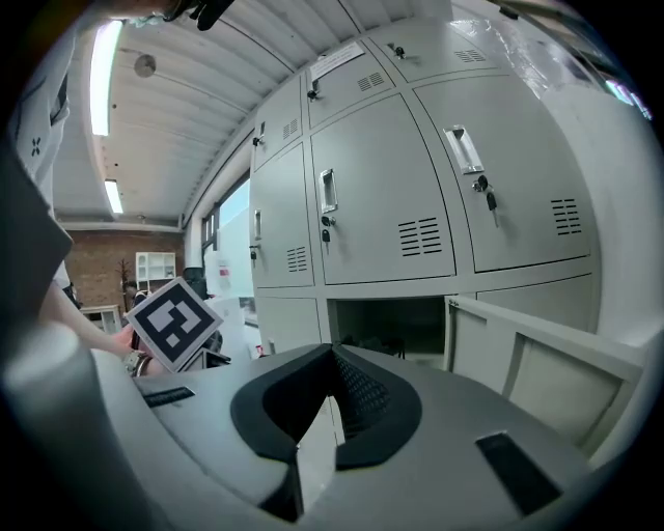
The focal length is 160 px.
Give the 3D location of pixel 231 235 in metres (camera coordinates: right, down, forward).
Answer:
(-1.608, -0.456, 2.241)

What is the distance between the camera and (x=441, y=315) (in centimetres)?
54.0

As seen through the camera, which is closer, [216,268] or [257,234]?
[257,234]

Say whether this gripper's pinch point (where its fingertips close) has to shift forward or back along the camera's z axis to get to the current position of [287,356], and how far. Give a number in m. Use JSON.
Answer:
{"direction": "back", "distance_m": 0.018}

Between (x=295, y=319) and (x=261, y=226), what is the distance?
1.038 feet

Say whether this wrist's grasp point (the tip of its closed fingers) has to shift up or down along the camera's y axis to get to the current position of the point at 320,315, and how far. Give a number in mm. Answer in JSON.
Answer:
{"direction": "down", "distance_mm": 70}

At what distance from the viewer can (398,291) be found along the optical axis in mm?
265

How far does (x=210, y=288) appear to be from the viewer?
1.295 metres

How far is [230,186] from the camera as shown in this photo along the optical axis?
2.264 metres

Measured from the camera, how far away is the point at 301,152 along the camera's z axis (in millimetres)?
390

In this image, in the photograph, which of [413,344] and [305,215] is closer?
[305,215]

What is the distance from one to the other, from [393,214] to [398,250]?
0.221 ft

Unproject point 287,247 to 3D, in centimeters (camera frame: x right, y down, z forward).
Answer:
(-12.1, -4.6, 41.7)

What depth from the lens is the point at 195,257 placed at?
2.946 meters

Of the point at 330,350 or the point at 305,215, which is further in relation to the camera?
the point at 305,215

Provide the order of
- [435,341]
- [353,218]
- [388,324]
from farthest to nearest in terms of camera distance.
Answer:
[388,324], [435,341], [353,218]

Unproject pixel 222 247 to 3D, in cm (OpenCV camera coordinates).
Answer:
(-196.3, -30.5, 246.3)

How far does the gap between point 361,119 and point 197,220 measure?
172.33 inches

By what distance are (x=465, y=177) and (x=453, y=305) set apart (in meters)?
0.211

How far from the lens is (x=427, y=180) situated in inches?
9.08

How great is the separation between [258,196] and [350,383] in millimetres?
590

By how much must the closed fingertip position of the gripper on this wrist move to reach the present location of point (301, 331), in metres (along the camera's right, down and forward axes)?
(-0.076, 0.127, 0.291)

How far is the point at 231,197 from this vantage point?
2.380 meters

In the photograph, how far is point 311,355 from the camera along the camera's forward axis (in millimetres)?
91

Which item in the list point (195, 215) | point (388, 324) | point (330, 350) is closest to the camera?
point (330, 350)

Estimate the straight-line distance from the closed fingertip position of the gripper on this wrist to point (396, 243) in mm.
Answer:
221

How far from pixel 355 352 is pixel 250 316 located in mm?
1689
